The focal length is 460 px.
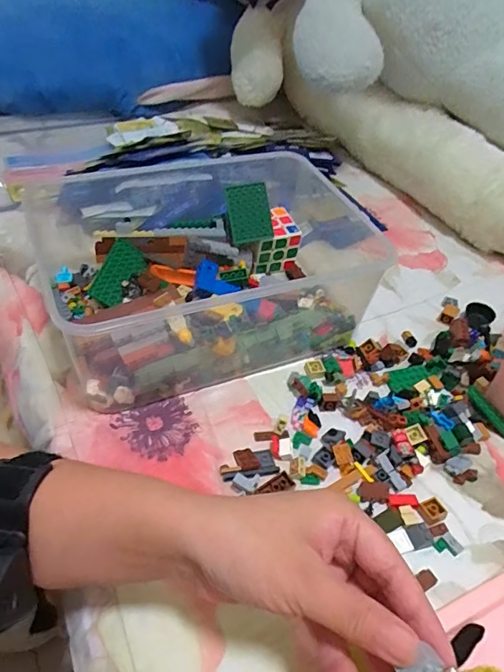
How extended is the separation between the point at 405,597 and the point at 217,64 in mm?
1033

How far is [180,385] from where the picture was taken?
0.434 meters

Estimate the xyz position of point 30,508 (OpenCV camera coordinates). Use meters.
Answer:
(-0.122, 0.095, 0.256)

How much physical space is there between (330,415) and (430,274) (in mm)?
279

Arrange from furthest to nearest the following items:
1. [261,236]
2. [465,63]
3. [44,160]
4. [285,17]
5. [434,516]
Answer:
[285,17]
[44,160]
[465,63]
[261,236]
[434,516]

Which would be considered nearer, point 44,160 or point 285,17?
point 44,160

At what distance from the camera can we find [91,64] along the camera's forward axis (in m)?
0.877

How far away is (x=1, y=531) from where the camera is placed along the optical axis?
257mm

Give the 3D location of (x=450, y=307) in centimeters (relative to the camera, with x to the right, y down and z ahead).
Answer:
(23.9, -3.4, 55.8)

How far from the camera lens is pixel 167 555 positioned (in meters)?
0.241

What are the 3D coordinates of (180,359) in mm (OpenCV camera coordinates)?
(-66, 22, 431)

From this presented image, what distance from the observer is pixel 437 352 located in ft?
1.653

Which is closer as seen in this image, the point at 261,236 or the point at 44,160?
the point at 261,236

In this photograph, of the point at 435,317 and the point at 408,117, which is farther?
the point at 408,117

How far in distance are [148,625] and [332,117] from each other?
0.747 meters

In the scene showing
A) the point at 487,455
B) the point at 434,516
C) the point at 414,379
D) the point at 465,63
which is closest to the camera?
the point at 434,516

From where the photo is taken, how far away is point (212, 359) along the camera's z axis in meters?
0.434

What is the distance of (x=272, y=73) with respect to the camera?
80.8cm

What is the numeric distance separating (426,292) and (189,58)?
706 millimetres

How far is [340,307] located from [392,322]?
0.220 ft

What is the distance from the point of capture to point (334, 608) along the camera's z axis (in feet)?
0.699

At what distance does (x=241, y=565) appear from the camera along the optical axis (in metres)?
0.220

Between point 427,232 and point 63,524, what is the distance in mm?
605
